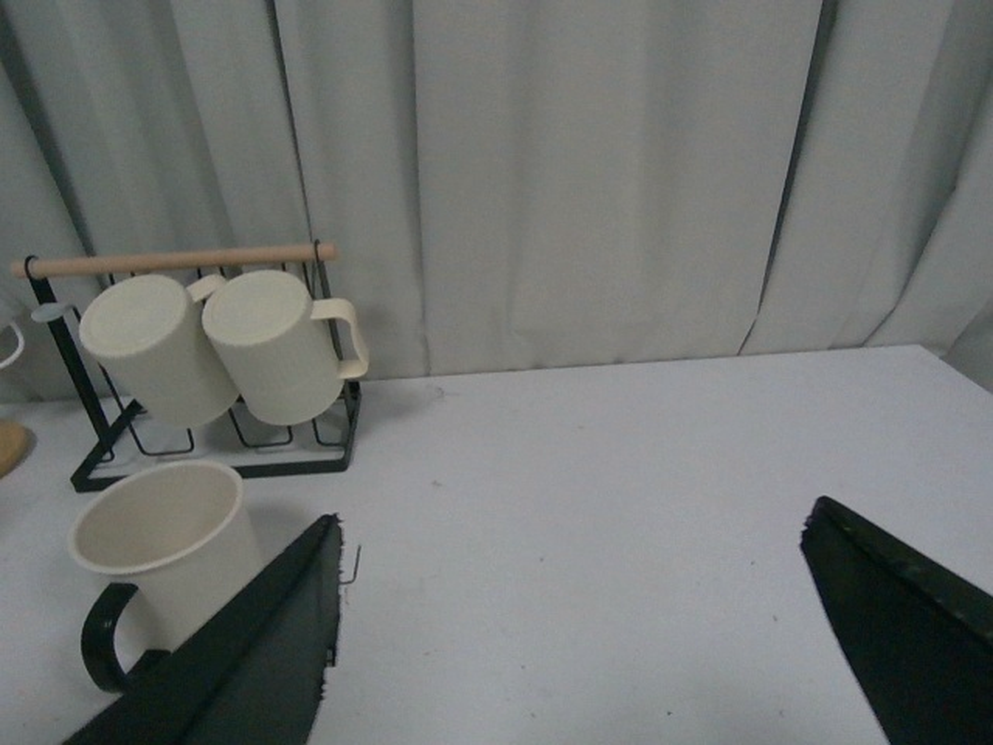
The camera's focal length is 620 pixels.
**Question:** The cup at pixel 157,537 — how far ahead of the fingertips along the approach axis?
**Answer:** 21.7 centimetres.

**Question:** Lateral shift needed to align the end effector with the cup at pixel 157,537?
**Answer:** 23.0 centimetres left.

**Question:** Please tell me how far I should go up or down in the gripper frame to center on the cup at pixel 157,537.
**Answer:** 21.9 centimetres down.

